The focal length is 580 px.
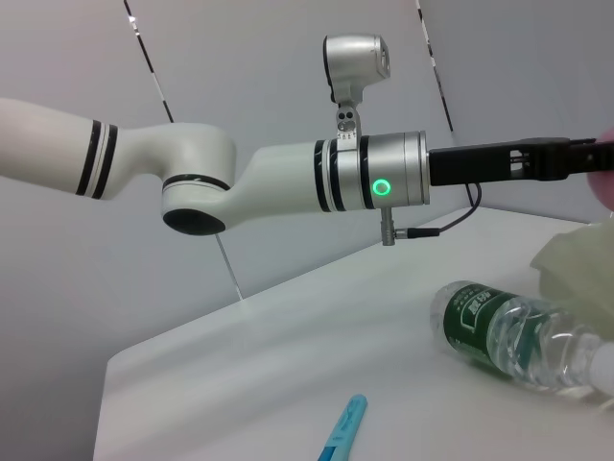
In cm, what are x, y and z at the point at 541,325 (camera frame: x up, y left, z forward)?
(-6.4, -15.6, 39.9)

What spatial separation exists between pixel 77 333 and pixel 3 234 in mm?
161

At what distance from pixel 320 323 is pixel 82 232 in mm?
349

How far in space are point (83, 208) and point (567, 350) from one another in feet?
2.032

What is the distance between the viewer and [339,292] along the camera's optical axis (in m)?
0.743

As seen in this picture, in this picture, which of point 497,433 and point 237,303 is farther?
point 237,303

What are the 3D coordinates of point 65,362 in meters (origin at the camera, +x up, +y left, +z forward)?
(-0.177, 0.336, 0.795)

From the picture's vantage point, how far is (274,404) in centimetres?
52.2

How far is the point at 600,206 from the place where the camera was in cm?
66.7

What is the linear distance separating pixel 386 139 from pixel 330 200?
0.061 m

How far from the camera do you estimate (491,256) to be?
695mm

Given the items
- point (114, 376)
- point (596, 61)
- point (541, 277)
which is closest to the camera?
point (541, 277)

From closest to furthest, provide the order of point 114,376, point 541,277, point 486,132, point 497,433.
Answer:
point 497,433
point 541,277
point 114,376
point 486,132

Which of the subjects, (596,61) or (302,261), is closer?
(596,61)

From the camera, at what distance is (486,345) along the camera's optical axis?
0.431m

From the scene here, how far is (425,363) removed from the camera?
1.659ft

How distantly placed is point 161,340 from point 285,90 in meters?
0.388

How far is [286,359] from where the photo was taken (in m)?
0.604

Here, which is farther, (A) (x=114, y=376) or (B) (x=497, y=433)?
(A) (x=114, y=376)

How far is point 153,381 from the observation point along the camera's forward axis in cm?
66.4

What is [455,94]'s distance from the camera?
34.16 inches

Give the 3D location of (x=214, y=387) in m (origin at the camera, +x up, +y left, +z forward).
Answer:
(-0.159, 0.101, 0.596)

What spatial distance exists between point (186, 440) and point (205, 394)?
77mm
